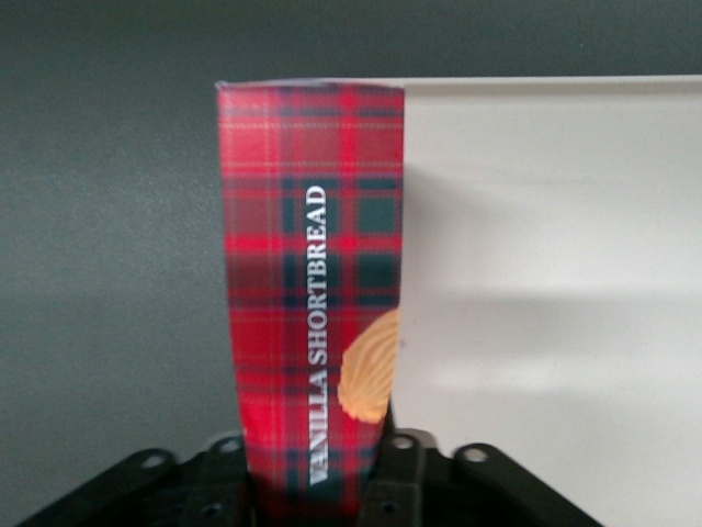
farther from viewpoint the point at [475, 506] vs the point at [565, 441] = The point at [565, 441]
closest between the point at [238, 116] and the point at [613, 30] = The point at [238, 116]
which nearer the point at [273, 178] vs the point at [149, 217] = The point at [273, 178]
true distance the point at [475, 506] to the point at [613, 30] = 9 in
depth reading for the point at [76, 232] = 8 in
